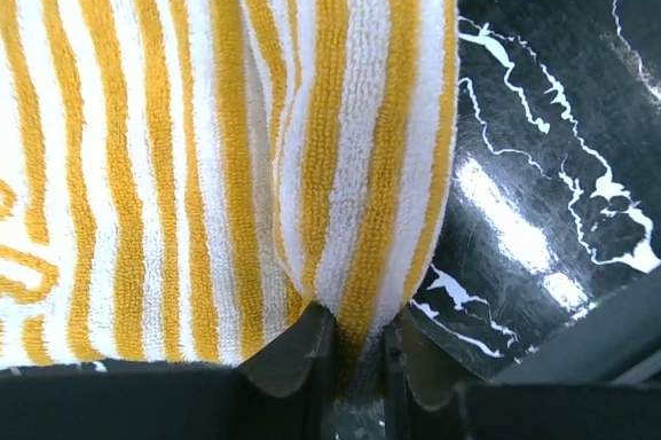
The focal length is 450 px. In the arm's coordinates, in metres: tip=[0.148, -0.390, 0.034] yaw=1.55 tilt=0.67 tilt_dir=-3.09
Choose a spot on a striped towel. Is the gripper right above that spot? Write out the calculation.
Striped towel: pixel (227, 141)
Where the gripper would land: (362, 303)
Offset right in the image ≈ -0.045 m
Offset up in the image ≈ 0.052 m
Image right, in the arm's axes = (cos(yaw), sin(yaw)) = (cos(1.55), sin(1.55)) = (0.021, 1.000)
Image up, in the arm's axes = (-sin(yaw), cos(yaw)) = (-1.000, 0.021)
Move = offset right × image right + offset up × image up = -0.045 × (0.021, 1.000) + 0.052 × (-1.000, 0.021) = (-0.053, -0.044) m
Target = tip + move = (0.148, -0.390) + (-0.053, -0.044) = (0.095, -0.434) m
Length of the move = √((-0.053)² + (-0.044)²) = 0.069 m
Lined up (within 0.02 m)? 0.069 ≥ 0.02, so no
